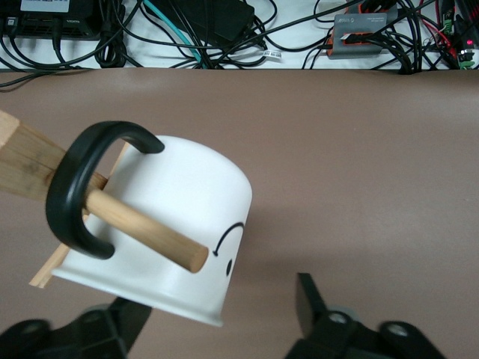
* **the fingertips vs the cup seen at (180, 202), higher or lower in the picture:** lower
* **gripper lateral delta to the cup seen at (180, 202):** left: 19 millimeters
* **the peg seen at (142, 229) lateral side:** left
